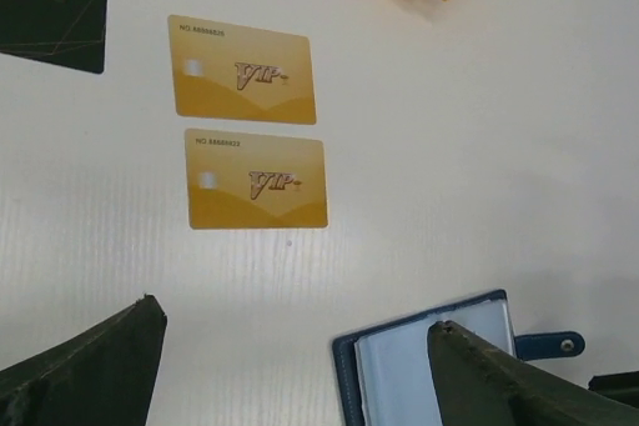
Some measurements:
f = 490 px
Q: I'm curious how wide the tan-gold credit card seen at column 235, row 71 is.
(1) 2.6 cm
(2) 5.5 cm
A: 2
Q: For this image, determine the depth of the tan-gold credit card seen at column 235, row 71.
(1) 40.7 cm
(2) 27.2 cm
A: 2
